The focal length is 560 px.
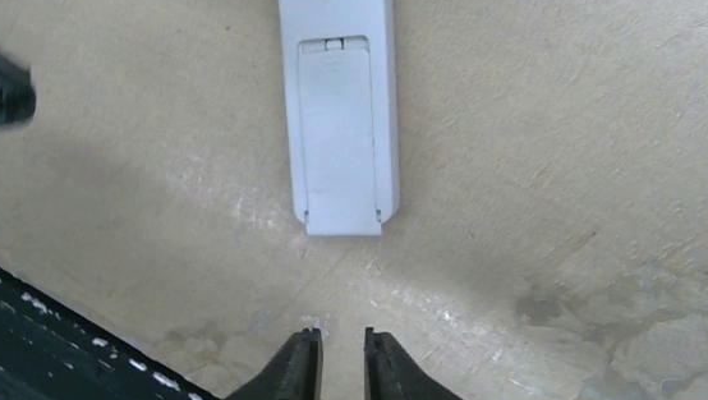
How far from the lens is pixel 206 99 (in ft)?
0.709

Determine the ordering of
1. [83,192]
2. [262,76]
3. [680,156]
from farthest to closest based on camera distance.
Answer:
1. [83,192]
2. [262,76]
3. [680,156]

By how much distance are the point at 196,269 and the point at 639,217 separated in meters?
0.170

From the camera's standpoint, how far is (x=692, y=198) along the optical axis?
186 millimetres

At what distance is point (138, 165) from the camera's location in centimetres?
22.7

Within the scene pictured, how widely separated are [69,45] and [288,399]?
0.638 feet

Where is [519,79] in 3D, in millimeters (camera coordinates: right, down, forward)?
(56, -40, 191)

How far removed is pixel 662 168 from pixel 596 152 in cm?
2.2

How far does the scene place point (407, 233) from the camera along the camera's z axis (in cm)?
20.8

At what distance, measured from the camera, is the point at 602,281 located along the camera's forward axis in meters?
0.196

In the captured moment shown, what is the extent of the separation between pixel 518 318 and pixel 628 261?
43 millimetres

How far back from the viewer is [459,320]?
0.685 feet

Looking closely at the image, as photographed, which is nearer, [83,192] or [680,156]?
[680,156]

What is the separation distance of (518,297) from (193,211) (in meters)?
0.131

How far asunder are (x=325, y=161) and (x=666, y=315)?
131mm

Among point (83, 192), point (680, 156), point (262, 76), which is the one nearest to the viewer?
point (680, 156)

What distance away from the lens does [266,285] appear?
22.3 centimetres

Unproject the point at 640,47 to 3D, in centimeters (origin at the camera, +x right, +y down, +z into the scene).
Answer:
(9.3, -4.9, 18.2)

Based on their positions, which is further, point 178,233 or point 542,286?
point 178,233

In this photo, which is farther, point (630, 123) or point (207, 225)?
point (207, 225)

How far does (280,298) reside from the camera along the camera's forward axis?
0.223 m

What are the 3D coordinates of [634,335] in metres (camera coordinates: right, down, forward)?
(0.101, 0.049, 0.196)

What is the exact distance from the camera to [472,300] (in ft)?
0.678
